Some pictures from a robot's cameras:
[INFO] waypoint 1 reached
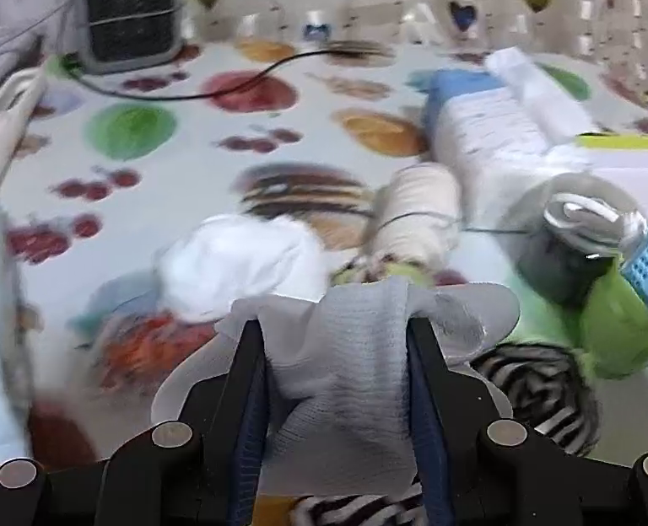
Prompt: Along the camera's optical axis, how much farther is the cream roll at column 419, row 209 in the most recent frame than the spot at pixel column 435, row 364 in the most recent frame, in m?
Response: By about 0.194 metres.

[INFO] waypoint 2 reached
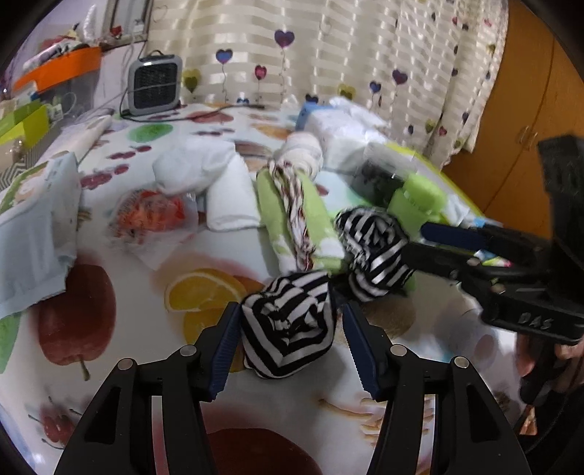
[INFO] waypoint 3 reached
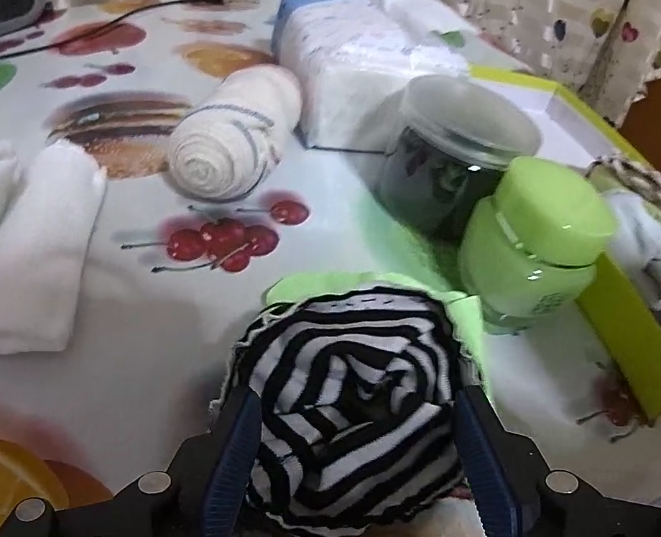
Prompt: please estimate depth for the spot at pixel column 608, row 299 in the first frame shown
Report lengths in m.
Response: It's about 0.252 metres away.

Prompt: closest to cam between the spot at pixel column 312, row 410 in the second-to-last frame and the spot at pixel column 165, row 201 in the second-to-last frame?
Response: The spot at pixel column 312, row 410 in the second-to-last frame.

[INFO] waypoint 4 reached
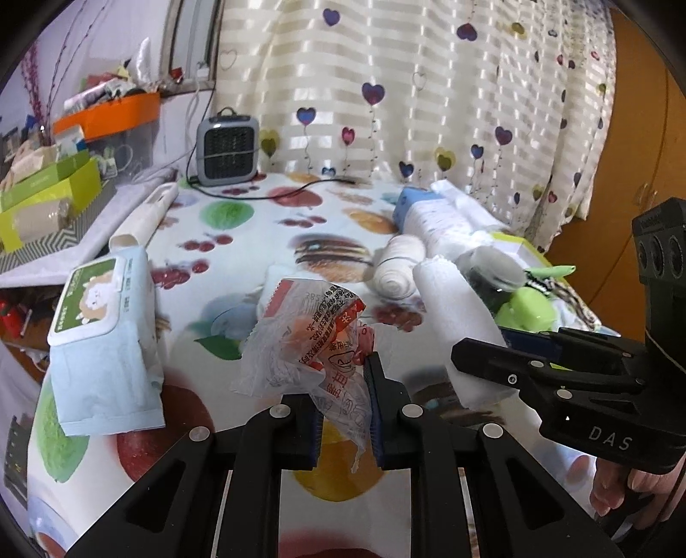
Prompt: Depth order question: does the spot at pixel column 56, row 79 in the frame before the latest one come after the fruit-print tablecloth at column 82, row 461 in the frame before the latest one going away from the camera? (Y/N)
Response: Y.

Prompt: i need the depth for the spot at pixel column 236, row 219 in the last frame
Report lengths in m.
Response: Its depth is about 0.342 metres.

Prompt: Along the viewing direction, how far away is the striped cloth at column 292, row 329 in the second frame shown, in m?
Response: Maybe 0.107 metres.

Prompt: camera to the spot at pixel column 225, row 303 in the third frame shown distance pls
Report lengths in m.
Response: I'd estimate 0.166 metres.

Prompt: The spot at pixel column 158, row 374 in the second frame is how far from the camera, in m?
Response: Around 0.059 metres.

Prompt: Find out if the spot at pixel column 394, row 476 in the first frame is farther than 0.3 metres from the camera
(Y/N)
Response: N.

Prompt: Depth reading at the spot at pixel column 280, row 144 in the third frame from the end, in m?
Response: It's 0.322 metres away.

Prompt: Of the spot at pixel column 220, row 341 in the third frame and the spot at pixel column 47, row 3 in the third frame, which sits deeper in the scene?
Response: It's the spot at pixel column 47, row 3 in the third frame.

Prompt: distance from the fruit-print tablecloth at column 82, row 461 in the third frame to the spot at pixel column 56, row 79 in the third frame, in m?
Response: Just about 0.277 metres.

